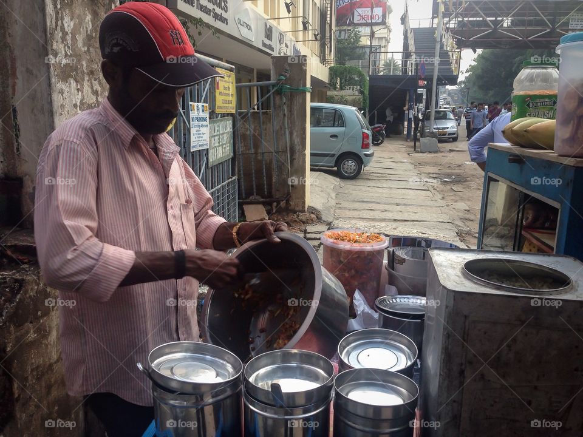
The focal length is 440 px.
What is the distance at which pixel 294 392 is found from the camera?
1028 mm

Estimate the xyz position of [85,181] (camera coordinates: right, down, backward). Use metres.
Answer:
(-0.65, -0.12, -1.39)

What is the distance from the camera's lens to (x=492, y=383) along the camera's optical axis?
1104 mm

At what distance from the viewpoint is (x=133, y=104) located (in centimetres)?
157

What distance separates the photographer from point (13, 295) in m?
2.03

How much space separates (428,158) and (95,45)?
17.0 meters

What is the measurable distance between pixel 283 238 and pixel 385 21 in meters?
43.1

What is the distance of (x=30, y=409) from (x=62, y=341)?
2.84ft

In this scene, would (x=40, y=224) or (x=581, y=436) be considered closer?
(x=581, y=436)

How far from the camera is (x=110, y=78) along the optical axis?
1552mm

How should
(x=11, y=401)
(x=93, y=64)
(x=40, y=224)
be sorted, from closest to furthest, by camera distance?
(x=40, y=224) → (x=11, y=401) → (x=93, y=64)

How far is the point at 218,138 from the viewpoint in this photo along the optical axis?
488 centimetres

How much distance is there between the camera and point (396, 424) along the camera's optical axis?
1071mm

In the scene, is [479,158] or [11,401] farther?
[479,158]

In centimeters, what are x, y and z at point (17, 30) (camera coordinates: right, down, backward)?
(-133, -91, -215)

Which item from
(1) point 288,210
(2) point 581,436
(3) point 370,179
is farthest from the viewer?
(3) point 370,179

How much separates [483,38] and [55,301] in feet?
83.7

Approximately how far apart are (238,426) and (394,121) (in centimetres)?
3071

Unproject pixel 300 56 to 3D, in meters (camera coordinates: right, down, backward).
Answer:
(0.15, -2.54, -6.94)

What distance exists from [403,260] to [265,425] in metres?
1.49

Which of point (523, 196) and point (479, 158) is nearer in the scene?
point (523, 196)

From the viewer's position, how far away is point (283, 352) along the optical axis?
1.30 metres

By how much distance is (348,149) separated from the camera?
11680 millimetres
